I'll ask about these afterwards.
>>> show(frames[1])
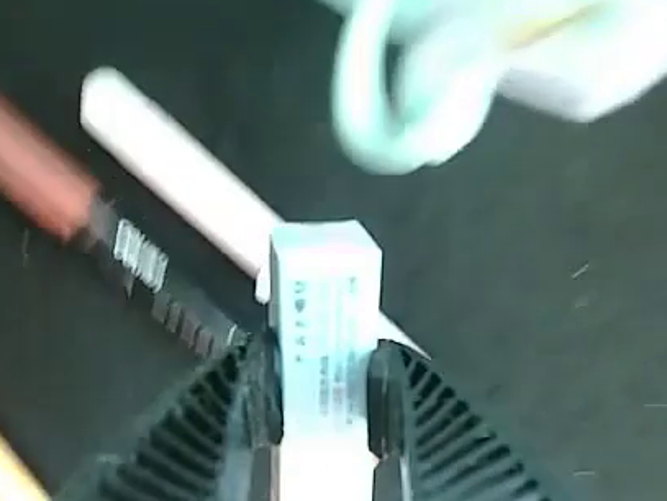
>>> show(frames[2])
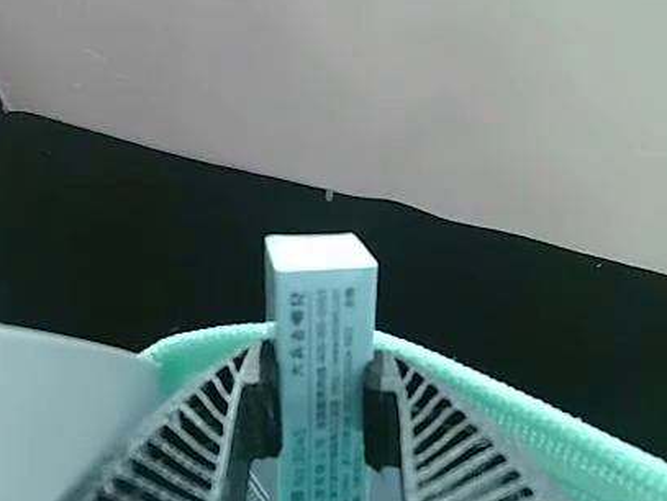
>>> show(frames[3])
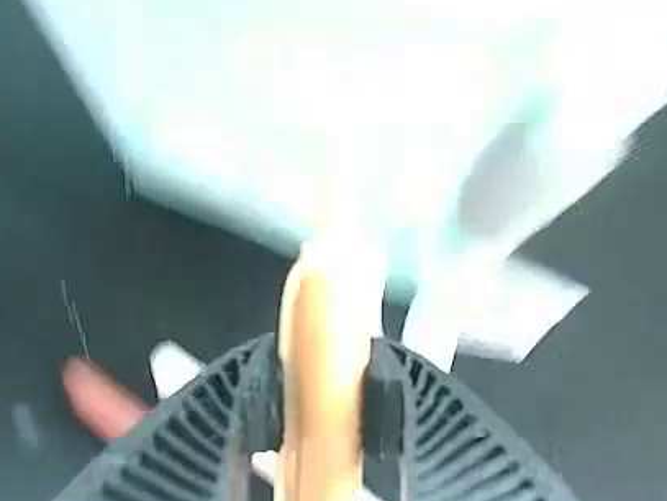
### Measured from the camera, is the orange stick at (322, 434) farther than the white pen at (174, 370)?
nope

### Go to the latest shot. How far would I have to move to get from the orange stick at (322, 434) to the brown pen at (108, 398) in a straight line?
about 14.5 centimetres

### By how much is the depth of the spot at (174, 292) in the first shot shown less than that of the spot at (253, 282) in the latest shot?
7.7 centimetres

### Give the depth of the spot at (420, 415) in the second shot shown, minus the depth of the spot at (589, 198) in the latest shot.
-20.4 centimetres

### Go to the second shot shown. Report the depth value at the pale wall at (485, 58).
about 37.5 centimetres

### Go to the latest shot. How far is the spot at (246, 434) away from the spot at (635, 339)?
about 22.9 centimetres

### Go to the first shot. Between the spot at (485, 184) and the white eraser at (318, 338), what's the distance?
about 11.3 centimetres

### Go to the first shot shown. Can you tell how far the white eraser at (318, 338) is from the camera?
about 12.7 centimetres

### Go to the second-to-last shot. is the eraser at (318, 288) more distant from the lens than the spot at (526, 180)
nope

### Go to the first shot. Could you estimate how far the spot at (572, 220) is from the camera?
about 22.9 centimetres

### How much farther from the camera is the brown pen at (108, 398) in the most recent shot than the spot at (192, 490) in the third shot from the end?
15.8 centimetres

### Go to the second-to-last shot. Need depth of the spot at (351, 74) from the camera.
about 43.3 centimetres

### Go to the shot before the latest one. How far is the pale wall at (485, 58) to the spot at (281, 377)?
about 28.5 centimetres

